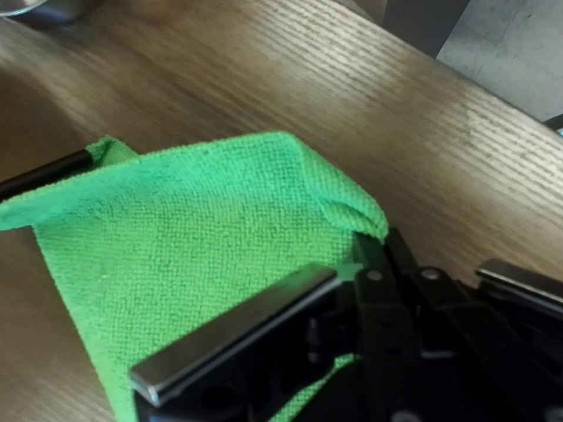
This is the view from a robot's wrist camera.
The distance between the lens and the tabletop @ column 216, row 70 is 8.4 inches.
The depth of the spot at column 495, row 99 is 7.3 inches.
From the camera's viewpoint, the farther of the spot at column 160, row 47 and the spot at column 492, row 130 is the spot at column 160, row 47.
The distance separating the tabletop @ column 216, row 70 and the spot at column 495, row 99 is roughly 5.2 inches.
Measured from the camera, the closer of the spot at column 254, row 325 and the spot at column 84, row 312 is the spot at column 254, row 325.
